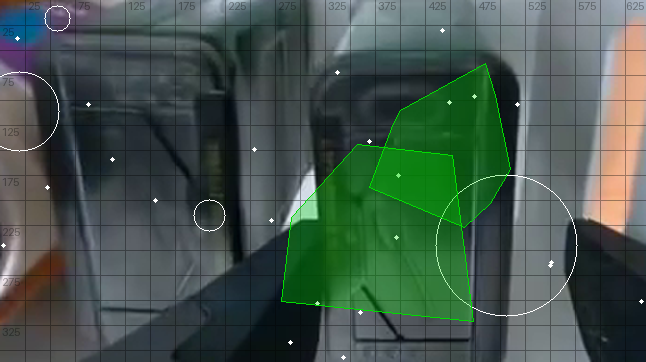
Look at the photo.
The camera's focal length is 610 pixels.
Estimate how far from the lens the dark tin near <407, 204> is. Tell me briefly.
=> Around 9.2 cm.
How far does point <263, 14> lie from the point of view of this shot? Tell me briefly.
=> Roughly 11.5 cm.
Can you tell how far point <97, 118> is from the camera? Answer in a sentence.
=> That's 9.3 cm.
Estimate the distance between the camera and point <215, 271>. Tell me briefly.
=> Looks like 10.1 cm.
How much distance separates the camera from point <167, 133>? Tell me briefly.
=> 9.2 cm from the camera.
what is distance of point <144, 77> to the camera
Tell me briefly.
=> Roughly 8.9 cm.
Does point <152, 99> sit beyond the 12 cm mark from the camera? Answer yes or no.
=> no
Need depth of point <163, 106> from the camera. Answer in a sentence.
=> It's 9.1 cm away.
